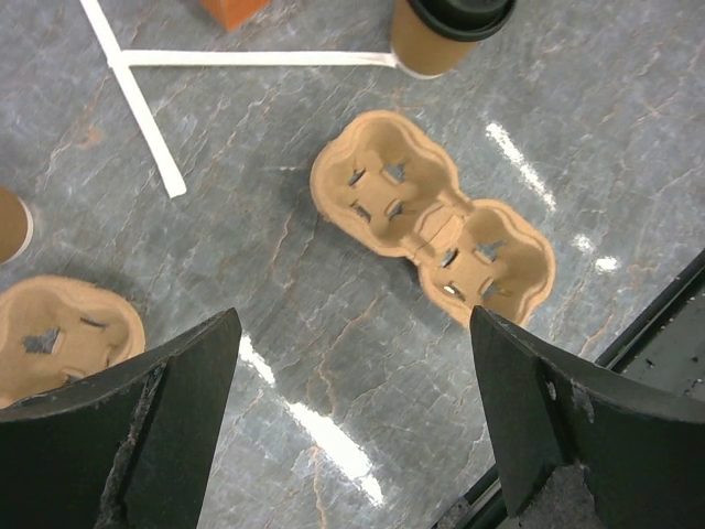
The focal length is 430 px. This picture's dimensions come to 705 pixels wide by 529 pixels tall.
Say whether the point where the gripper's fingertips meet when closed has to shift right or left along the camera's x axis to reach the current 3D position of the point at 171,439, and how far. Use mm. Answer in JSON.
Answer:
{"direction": "left", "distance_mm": 40}

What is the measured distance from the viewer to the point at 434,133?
15.50 inches

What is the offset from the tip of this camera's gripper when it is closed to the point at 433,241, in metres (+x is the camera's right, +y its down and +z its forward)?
(0.060, -0.038, 0.191)

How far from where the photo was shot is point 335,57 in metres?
0.382

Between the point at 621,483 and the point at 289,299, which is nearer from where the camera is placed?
the point at 621,483

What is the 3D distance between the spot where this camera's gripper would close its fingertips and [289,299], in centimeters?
22.3

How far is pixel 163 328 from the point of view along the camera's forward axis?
0.347m

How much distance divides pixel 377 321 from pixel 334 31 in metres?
0.261

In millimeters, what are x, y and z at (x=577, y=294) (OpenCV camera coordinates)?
(207, 27, 407)

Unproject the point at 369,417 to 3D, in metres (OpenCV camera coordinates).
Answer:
(0.009, 0.129, 0.369)

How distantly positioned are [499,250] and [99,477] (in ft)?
1.173

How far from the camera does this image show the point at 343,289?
0.372m

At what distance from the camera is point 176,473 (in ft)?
0.321

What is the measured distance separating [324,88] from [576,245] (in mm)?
276

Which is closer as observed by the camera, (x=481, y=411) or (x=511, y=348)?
(x=511, y=348)

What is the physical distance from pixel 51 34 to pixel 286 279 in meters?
0.275

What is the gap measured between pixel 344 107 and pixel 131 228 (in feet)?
0.677

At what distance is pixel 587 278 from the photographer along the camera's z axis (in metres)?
0.409

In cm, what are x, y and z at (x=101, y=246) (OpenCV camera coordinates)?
(-20.6, -1.6, 34.4)

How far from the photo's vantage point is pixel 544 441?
0.091 m

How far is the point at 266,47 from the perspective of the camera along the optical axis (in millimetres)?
373

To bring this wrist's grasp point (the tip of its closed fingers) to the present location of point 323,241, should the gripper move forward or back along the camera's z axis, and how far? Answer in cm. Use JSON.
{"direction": "forward", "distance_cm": 22.3}

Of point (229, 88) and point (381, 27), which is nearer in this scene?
point (229, 88)

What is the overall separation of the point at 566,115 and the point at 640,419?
42.5cm

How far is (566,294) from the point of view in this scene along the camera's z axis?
1.329ft

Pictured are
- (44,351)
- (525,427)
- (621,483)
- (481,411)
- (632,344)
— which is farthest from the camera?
(632,344)

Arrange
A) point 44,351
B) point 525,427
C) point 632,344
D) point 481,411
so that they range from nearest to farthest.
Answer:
point 525,427, point 44,351, point 481,411, point 632,344
